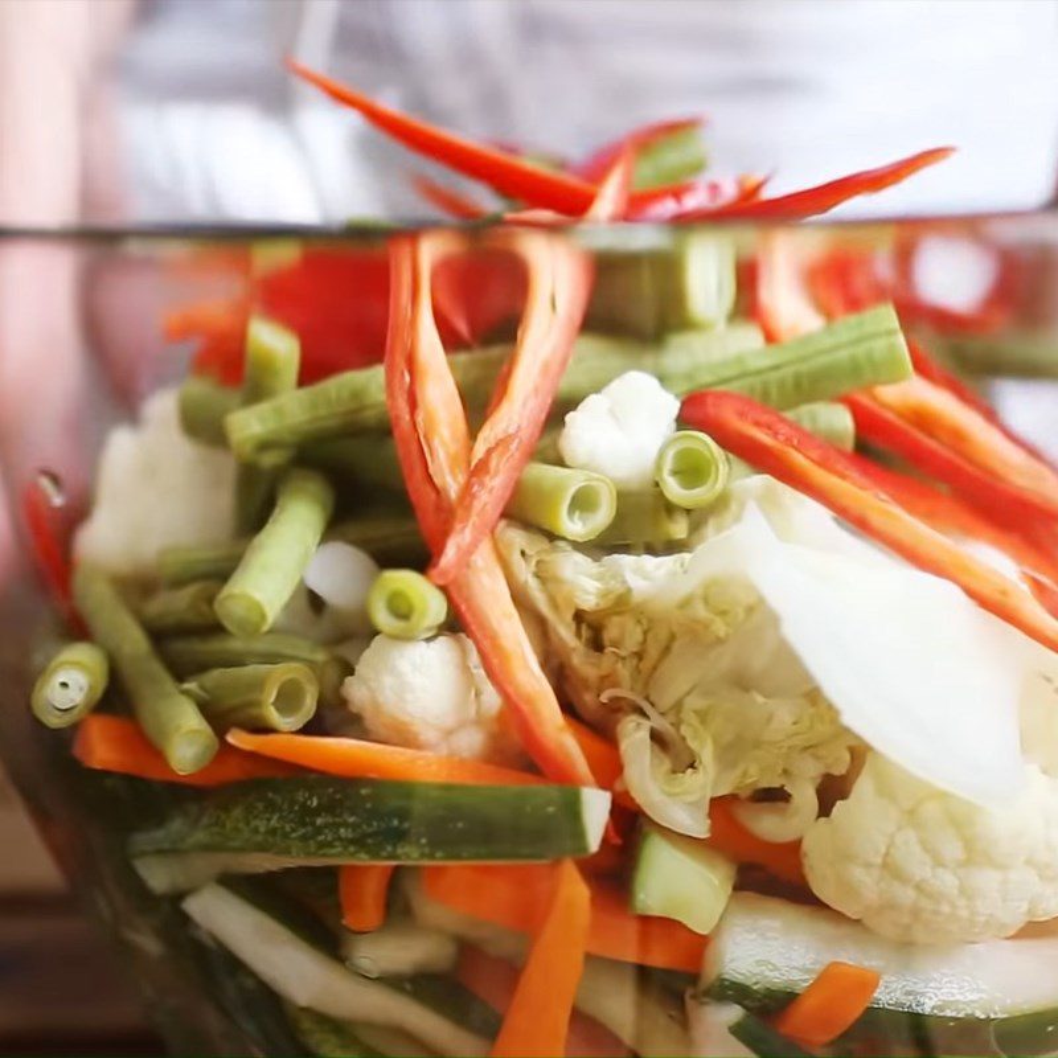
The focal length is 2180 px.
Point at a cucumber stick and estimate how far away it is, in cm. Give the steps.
Position in the image: (370, 827)
Edges: (132, 835), (609, 811)
Size in pixels = sqrt((609 - 132)**2 + (835 - 811)**2) = 478 px
Physical size ~ 5.8 cm
Depth = focal length * physical size / size in pixels = 2180 * 5.8 / 478 = 26.5 cm
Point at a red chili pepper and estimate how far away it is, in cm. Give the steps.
Position in the image: (438, 493)
Edges: (390, 244), (549, 775)
Size in pixels = sqrt((549 - 390)**2 + (775 - 244)**2) = 554 px
Physical size ~ 6.6 cm
Depth = focal length * physical size / size in pixels = 2180 * 6.6 / 554 = 26.0 cm
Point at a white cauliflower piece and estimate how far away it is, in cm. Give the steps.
Position in the image: (156, 492)
Edges: (105, 568), (191, 439)
Size in pixels = sqrt((191 - 105)**2 + (568 - 439)**2) = 155 px
Physical size ~ 2.0 cm
Depth = focal length * physical size / size in pixels = 2180 * 2.0 / 155 = 28.1 cm
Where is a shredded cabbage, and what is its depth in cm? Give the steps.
Position in the image: (775, 659)
Edges: (521, 603), (1017, 702)
Size in pixels = sqrt((1017 - 521)**2 + (702 - 603)**2) = 506 px
Physical size ~ 5.9 cm
Depth = focal length * physical size / size in pixels = 2180 * 5.9 / 506 = 25.4 cm
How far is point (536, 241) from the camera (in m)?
0.248
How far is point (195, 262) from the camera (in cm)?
26.2
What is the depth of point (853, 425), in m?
0.271
